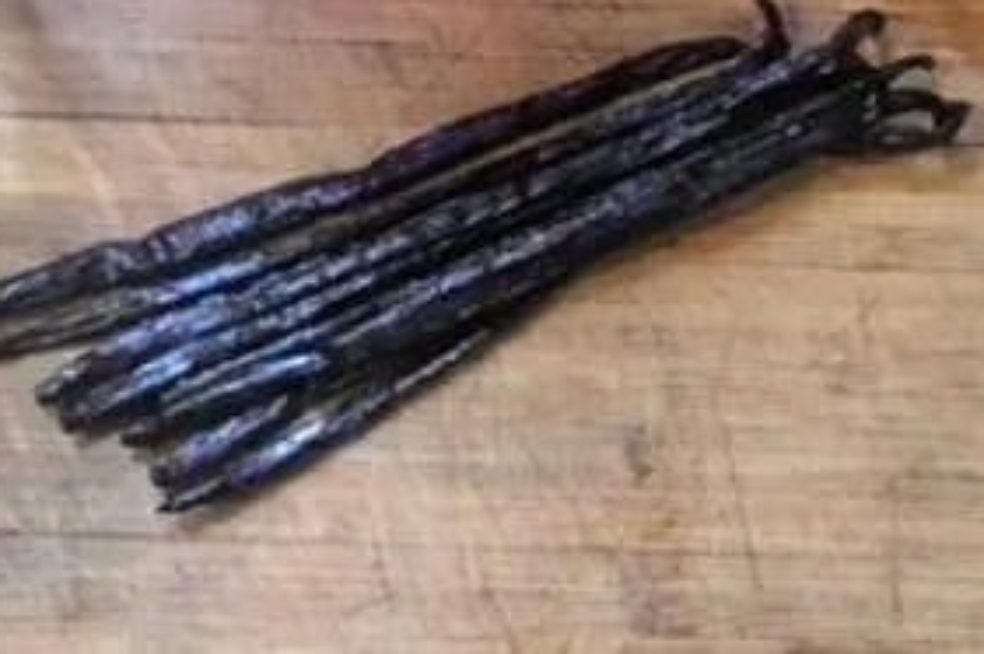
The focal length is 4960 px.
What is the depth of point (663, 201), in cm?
77.7
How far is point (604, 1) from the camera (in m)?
0.784
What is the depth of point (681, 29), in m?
0.785
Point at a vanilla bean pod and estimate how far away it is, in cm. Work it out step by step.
Position in the image: (425, 253)
Edge pixels: (47, 400), (922, 57)
Size in the image = sqrt((922 - 47)^2 + (400 - 57)^2) = 940 px
Real size: about 14.7 cm
Distance = focal length * real size / size in the image = 4960 * 14.7 / 940 = 77.6 cm
